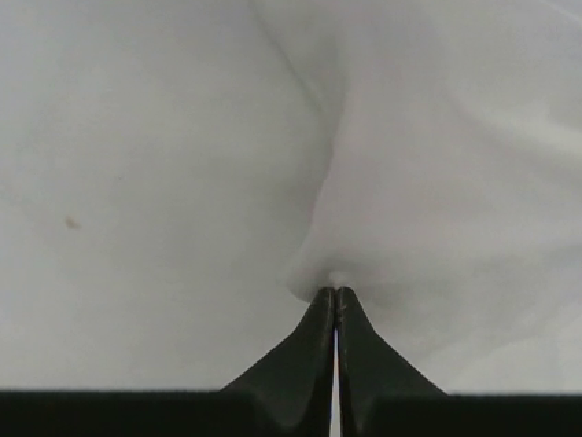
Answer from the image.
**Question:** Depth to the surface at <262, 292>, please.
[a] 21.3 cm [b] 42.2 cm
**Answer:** [a]

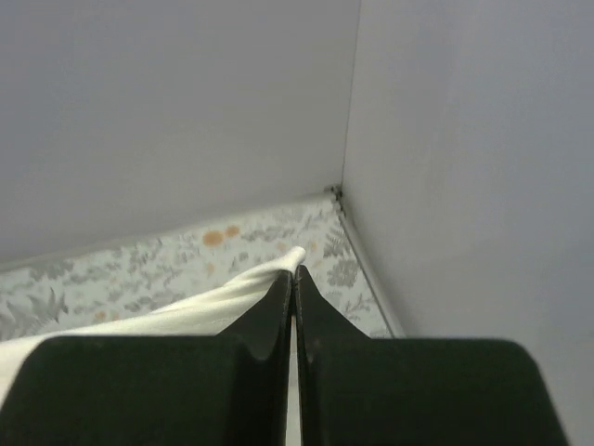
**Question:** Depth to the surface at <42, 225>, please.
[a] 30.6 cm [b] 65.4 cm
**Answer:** [b]

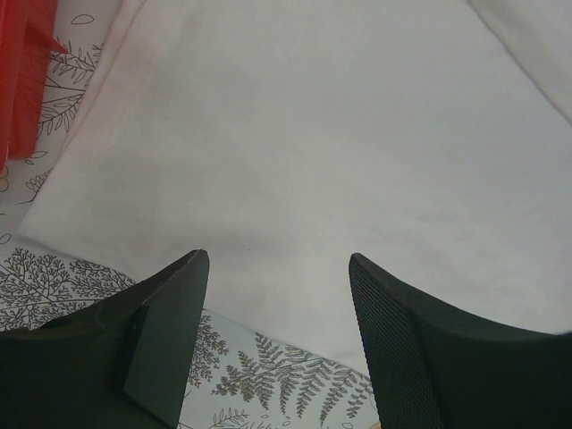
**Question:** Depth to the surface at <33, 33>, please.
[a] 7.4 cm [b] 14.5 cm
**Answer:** [b]

